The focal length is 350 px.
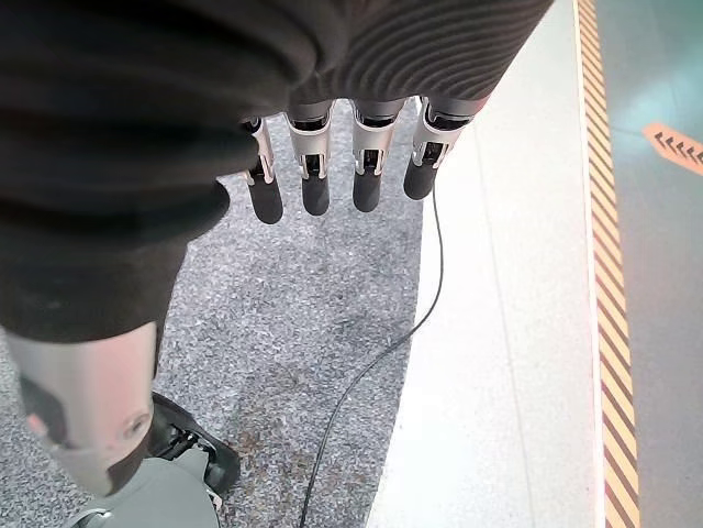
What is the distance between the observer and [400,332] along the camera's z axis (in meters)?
0.65

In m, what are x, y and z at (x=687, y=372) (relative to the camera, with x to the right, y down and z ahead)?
(0.792, 0.205, 0.773)

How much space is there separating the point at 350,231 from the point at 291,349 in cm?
26.6

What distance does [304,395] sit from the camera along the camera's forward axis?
1.821ft

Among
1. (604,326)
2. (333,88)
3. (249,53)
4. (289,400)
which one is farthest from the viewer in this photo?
(604,326)

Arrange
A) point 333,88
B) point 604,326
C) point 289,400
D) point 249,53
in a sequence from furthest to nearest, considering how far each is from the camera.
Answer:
1. point 604,326
2. point 289,400
3. point 333,88
4. point 249,53

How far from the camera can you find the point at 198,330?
55.0cm

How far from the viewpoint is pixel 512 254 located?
0.78 meters

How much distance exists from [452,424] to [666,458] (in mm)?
476

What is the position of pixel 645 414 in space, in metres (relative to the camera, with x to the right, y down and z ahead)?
(0.633, 0.271, 0.705)

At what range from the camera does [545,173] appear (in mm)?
911

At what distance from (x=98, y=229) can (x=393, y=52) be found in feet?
0.24

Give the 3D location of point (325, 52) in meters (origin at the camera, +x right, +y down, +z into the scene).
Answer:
(-0.002, -0.050, 0.075)

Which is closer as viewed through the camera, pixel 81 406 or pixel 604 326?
pixel 81 406

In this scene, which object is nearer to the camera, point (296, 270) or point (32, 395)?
point (32, 395)

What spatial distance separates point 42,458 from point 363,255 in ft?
1.87

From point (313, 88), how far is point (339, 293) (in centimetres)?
55.1

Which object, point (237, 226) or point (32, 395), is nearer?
point (32, 395)

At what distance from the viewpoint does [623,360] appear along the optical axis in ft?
2.43

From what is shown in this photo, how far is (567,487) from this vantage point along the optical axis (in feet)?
2.00

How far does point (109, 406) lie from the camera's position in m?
0.08

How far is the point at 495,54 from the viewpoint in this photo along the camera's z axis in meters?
0.09

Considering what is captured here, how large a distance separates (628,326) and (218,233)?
90.5cm
